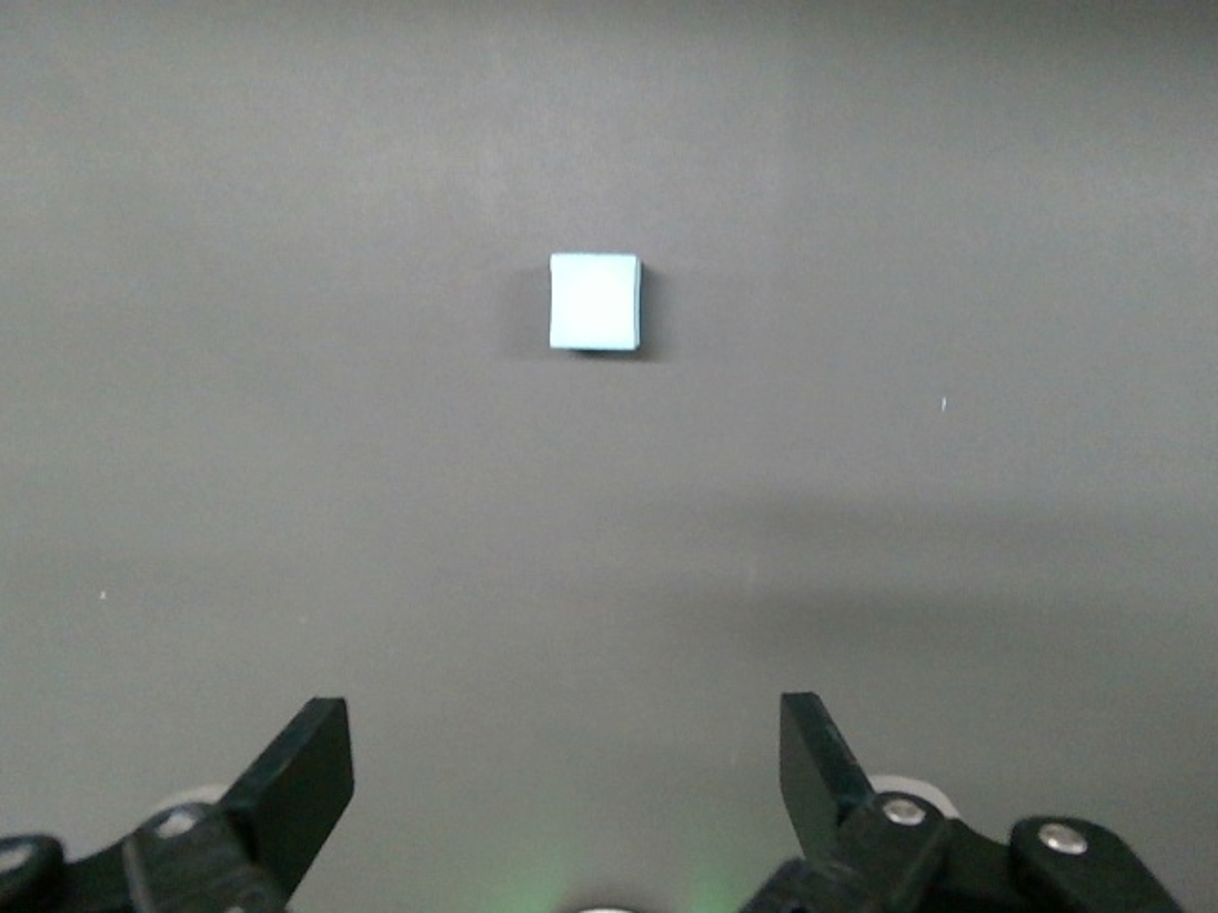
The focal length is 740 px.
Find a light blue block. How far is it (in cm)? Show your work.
Location: (594, 286)
Opposite edges: (595, 253), (595, 349)
Size in pixels = 349 − 253 = 96 px
True size ≈ 6.4 cm
Distance from the camera = focal length × true size ÷ size in pixels = 740 × 6.4 ÷ 96 = 49.3 cm
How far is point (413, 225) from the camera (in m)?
0.552
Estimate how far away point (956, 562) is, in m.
0.568
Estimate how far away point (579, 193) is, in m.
0.536
